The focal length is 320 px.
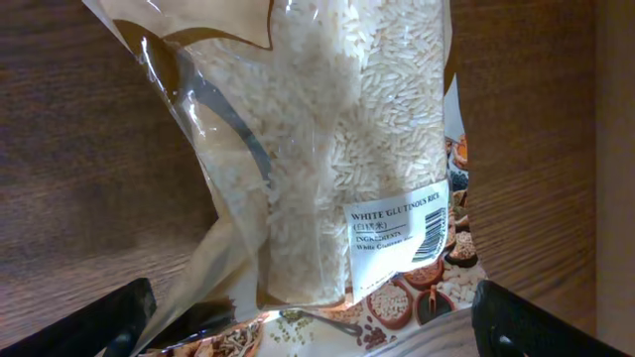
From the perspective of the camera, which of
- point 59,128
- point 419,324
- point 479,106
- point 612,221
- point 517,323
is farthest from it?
point 612,221

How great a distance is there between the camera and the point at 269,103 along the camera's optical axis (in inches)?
3.60

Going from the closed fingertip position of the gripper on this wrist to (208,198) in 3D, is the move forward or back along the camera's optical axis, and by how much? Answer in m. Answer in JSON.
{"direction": "forward", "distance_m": 0.023}

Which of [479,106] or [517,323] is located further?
[479,106]

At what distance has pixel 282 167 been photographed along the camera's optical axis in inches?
3.72

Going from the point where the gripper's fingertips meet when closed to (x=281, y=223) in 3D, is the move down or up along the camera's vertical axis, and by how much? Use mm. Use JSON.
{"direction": "up", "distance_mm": 22}

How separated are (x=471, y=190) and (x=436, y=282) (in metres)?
0.049

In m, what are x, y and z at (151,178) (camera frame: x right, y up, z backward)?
(-0.056, 0.000, -0.110)

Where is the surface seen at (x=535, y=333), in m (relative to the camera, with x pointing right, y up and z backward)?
(0.048, -0.034, -0.069)

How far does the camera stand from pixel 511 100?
156mm

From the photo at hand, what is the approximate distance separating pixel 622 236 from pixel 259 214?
8.47 inches

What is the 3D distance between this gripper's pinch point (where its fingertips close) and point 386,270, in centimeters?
3.6

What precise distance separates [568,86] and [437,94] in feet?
0.333

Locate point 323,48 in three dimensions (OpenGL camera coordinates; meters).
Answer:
(0.003, 0.040, -0.100)

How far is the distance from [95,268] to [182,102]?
6.8 cm

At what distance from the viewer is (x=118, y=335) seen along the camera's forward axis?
0.258 ft

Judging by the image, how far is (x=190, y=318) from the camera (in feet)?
0.257

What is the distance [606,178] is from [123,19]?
243 millimetres

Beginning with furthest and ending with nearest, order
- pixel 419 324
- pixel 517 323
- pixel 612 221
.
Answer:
pixel 612 221, pixel 419 324, pixel 517 323

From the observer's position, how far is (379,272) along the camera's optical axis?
117 millimetres

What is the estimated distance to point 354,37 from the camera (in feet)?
0.343

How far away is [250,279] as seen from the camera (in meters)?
0.083

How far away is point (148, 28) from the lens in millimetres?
83

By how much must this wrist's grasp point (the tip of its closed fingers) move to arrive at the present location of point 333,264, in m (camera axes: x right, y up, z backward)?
(0.006, 0.008, -0.007)

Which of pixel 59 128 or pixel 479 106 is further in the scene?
pixel 479 106

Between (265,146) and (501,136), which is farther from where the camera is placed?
(501,136)

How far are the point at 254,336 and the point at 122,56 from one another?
9.6 centimetres
